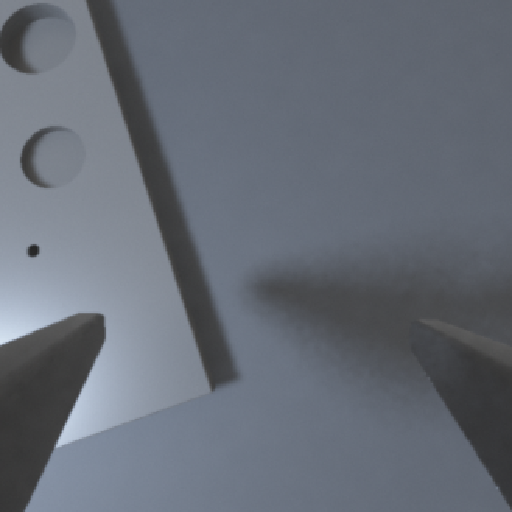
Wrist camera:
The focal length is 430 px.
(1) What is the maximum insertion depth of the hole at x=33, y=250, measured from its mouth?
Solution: about 7 millimetres
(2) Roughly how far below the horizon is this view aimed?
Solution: about 82°
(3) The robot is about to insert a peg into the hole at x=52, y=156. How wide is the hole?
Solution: about 27 millimetres
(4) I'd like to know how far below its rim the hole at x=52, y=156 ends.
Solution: about 5 millimetres
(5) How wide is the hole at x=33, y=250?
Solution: about 5 millimetres
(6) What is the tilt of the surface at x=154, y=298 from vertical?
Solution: about 90°
